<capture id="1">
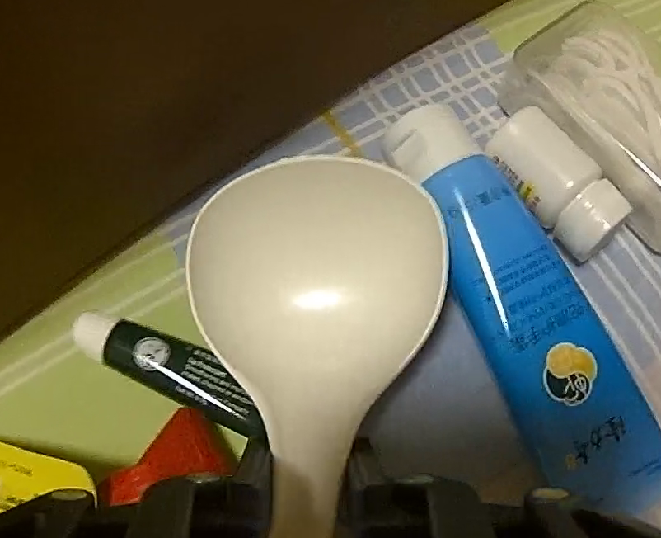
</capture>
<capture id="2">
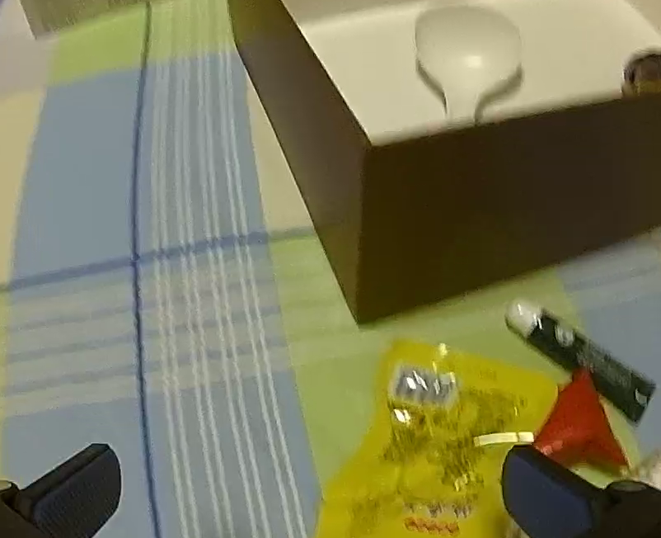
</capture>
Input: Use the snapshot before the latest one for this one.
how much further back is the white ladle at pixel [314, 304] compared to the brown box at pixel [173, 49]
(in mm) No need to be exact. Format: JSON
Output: {"value_mm": 22}
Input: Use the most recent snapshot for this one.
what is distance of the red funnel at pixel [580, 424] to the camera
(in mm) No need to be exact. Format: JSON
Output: {"value_mm": 234}
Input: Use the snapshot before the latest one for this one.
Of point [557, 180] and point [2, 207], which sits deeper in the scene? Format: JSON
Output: {"value": "point [557, 180]"}
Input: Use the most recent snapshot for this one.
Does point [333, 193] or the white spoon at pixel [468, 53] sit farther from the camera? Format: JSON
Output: {"value": "white spoon at pixel [468, 53]"}
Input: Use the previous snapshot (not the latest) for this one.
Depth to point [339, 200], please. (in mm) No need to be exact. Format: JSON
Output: {"value_mm": 172}
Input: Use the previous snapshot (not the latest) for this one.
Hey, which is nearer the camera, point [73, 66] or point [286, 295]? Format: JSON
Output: {"value": "point [73, 66]"}
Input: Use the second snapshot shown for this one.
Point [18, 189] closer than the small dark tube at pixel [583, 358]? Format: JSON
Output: {"value": false}
